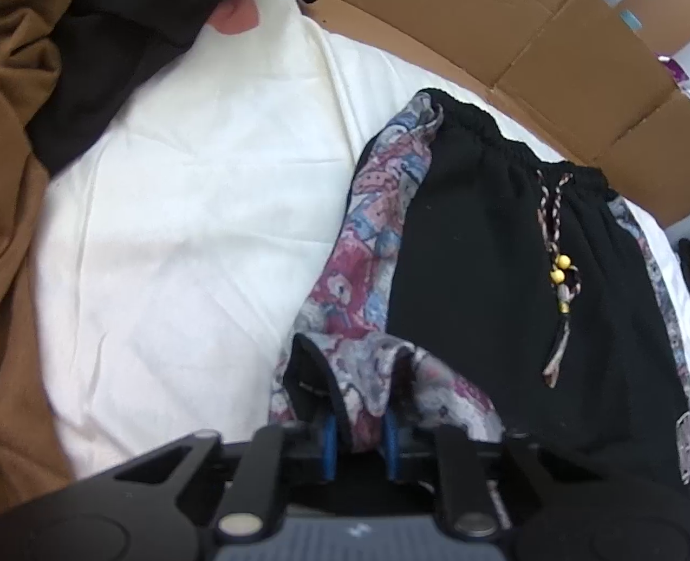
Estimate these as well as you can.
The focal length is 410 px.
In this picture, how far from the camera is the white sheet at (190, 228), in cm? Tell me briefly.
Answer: The distance between the lens and the white sheet at (190, 228) is 17.8cm.
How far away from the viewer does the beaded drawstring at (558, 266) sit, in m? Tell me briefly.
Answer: Seen from the camera, the beaded drawstring at (558, 266) lies at a depth of 0.297m.
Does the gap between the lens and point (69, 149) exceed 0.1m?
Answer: Yep.
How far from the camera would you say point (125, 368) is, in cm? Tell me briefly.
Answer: Measured from the camera, point (125, 368) is 13.7cm away.
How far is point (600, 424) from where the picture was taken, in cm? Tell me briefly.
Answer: The depth of point (600, 424) is 23.8cm.
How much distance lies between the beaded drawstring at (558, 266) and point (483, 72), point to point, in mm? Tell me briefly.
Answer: Point (483, 72) lies at a distance from the beaded drawstring at (558, 266) of about 330mm.
